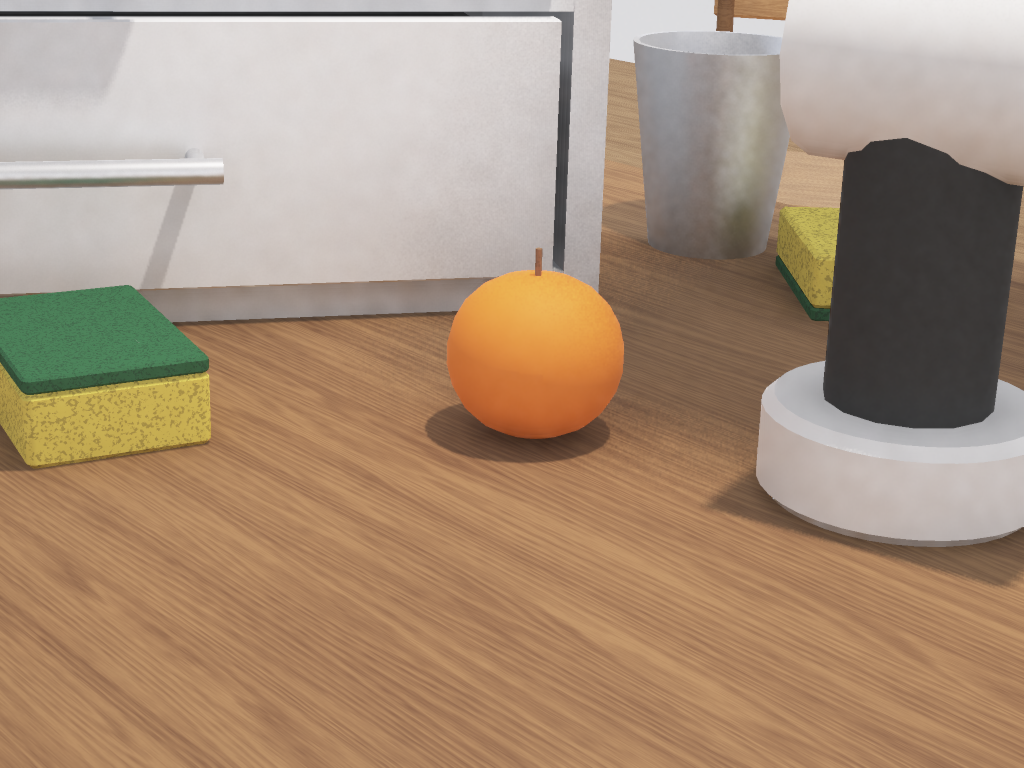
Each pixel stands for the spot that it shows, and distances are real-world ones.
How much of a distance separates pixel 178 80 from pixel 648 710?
38.5 cm

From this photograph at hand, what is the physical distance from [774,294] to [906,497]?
299mm

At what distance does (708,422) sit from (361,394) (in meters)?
0.14

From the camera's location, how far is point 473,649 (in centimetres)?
48.1

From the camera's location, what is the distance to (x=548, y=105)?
2.486ft

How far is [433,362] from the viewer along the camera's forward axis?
721mm

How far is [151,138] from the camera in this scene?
723mm

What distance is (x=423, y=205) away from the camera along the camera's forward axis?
76.0 centimetres

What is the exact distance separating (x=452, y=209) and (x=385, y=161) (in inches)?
1.49

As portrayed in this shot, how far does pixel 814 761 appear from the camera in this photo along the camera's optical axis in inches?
16.93

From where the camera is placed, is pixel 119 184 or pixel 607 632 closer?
pixel 607 632

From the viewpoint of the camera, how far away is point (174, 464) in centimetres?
60.5

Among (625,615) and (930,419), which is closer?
(625,615)

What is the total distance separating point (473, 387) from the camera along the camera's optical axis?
61.6cm

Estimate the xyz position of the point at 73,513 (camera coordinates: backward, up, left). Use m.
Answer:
(-0.562, -0.043, 0.145)

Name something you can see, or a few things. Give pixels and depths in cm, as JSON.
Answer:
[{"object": "sponge", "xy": [98, 377], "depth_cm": 59.5}]

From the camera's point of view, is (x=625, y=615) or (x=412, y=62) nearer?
(x=625, y=615)

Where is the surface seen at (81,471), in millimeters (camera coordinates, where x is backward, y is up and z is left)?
(-596, -31, 151)
